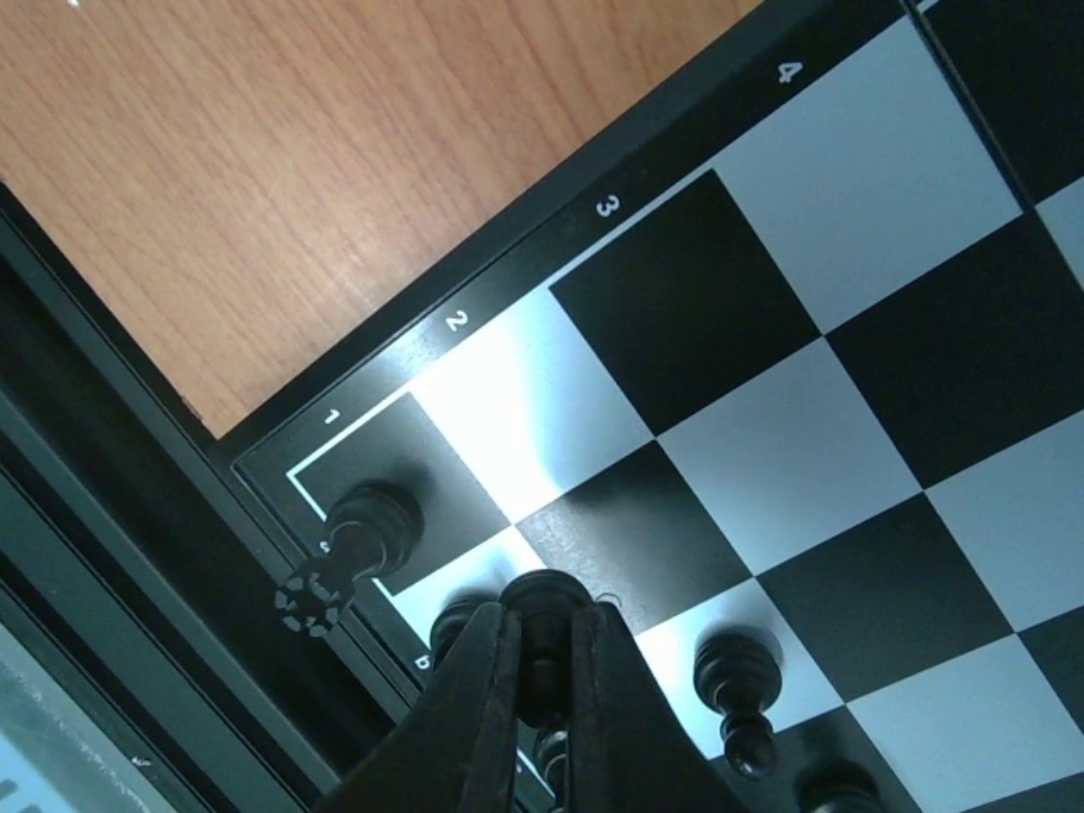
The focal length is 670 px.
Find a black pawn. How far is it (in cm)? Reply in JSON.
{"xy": [735, 673], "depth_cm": 11.9}
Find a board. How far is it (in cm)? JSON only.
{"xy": [766, 390], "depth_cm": 10.9}
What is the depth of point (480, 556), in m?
0.128
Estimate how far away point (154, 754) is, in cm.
19.1
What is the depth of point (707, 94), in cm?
9.8
